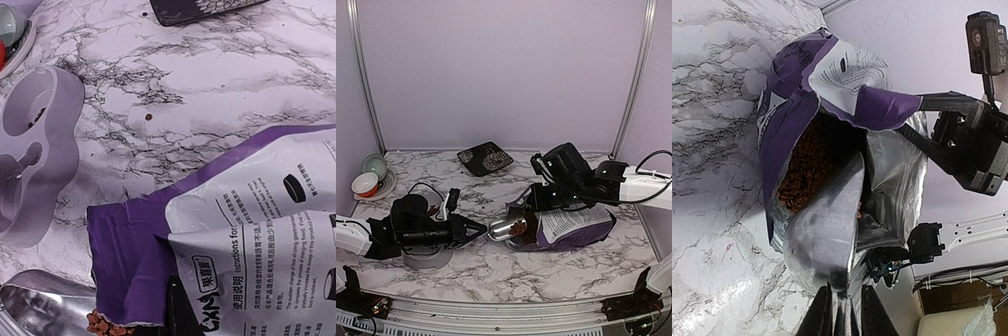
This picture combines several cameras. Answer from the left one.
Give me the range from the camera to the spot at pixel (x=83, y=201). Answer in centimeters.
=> Roughly 31.1cm.
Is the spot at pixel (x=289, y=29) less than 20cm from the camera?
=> no
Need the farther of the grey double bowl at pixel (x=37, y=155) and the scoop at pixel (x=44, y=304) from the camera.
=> The farther one is the grey double bowl.
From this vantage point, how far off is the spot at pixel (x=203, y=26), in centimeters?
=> Estimated at 33.3cm.
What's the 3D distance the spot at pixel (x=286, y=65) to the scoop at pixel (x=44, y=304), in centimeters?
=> Just about 36.9cm.
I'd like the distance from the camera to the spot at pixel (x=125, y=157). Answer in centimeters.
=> Somewhere near 30.9cm.
